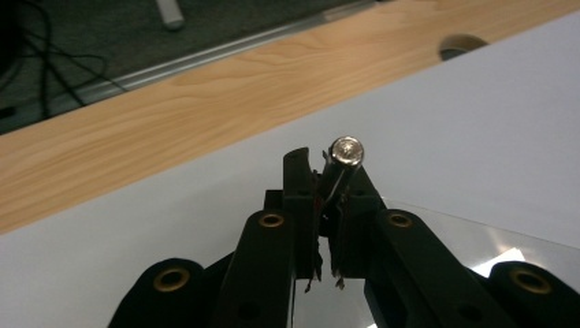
From the camera, how far is the shiny round stud at (346,151)? -> ~71 millimeters.
What depth would a depth sensor at the camera report for point (21,73)? -> ~1075 millimeters.
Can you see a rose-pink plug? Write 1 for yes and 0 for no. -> 0
